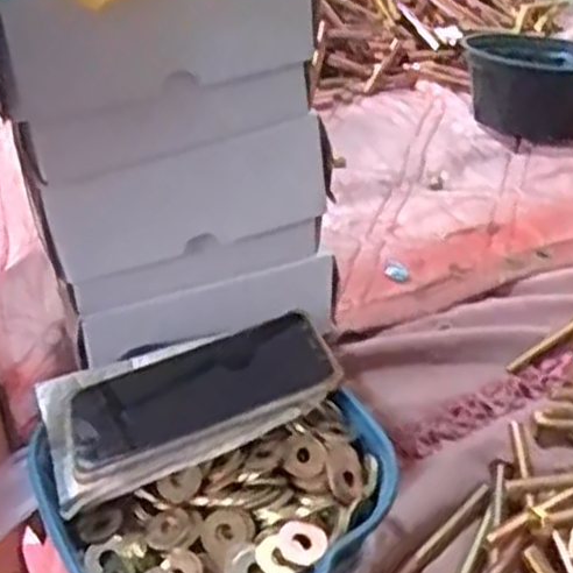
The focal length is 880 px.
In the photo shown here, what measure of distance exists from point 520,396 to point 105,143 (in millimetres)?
347

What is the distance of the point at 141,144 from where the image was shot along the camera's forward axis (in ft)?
1.593

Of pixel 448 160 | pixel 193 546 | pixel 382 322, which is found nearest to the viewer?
pixel 193 546

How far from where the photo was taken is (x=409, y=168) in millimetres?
894

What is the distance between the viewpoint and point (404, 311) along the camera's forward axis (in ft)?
2.371

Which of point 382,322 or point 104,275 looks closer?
point 104,275

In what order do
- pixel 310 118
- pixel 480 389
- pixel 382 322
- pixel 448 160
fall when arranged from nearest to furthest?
pixel 310 118
pixel 480 389
pixel 382 322
pixel 448 160

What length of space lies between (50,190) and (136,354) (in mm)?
134

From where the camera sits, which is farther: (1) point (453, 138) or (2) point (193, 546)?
(1) point (453, 138)

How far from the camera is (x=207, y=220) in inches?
21.47

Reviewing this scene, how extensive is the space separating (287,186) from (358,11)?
0.582 metres

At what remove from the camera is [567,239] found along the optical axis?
794 mm

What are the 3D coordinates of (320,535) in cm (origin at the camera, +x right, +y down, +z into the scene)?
(1.7, 12.7, 46.9)

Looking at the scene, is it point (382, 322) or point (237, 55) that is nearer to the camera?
point (237, 55)

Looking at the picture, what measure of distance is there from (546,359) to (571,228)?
7.43 inches

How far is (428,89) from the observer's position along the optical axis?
103.3 cm

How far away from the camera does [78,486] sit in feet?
1.600

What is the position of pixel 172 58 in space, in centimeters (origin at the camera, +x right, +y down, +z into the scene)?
(-6.1, -12.2, 46.4)

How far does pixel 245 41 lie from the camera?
1.592 feet

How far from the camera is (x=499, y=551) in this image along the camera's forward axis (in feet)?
1.677

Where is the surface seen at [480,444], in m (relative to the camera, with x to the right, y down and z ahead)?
(0.125, 0.101, 0.589)

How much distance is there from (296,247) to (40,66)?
21.9 cm

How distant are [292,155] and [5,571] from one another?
0.360 meters
